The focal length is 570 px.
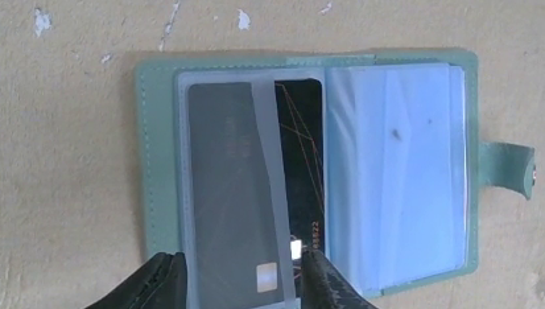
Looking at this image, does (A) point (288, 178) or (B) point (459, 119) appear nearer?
(A) point (288, 178)

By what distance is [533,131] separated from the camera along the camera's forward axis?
28.8cm

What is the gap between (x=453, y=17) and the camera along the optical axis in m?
0.259

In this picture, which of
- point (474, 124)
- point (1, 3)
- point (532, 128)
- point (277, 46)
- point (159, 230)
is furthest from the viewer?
point (532, 128)

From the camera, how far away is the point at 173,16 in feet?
0.662

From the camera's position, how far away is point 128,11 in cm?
19.5

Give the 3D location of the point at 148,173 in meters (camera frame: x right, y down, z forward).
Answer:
(-0.043, 0.007, 0.198)

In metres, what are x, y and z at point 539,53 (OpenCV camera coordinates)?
(0.134, -0.051, 0.286)

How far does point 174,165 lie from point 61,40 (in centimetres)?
5.6

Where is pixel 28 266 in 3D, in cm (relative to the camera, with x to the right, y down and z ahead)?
(-8.1, 3.7, 18.6)

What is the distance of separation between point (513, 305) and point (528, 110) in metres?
0.101

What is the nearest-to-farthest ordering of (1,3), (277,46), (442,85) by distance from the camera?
(1,3) < (277,46) < (442,85)

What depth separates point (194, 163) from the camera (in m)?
0.200

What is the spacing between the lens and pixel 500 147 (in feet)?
0.893

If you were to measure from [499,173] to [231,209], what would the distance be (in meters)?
0.138

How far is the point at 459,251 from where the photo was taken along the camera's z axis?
0.858 ft

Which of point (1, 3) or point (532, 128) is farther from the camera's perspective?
point (532, 128)

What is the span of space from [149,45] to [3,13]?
0.047 metres

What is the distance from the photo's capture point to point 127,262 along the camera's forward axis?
0.657ft

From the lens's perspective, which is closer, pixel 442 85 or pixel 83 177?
pixel 83 177

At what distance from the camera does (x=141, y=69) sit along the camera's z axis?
19.5 centimetres

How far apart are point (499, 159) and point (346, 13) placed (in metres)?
0.105
